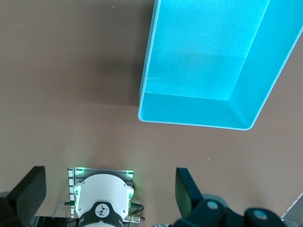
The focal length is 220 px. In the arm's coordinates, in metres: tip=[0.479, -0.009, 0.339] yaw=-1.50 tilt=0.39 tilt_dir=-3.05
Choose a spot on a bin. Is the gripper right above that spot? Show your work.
Bin: pixel (195, 112)
Spot straight below the gripper: (118, 42)
Error right in the picture ≈ 0.165 m
Error up in the picture ≈ -0.140 m
Picture right, in the arm's axes = (cos(yaw), sin(yaw)) = (cos(-1.50), sin(-1.50)) = (0.071, -0.997)
Picture up, in the arm's axes = (-sin(yaw), cos(yaw)) = (0.997, 0.071)
Move = error right * picture right + error up * picture up = 0.165 * (0.071, -0.997) + (-0.140) * (0.997, 0.071) = (-0.128, -0.174) m
Target = tip + move = (0.479, -0.009) + (-0.128, -0.174) = (0.351, -0.183) m
Length of the move = sqrt((-0.128)^2 + (-0.174)^2) = 0.216 m
Lined up (within 0.02 m)? 0.216 >= 0.02, so no
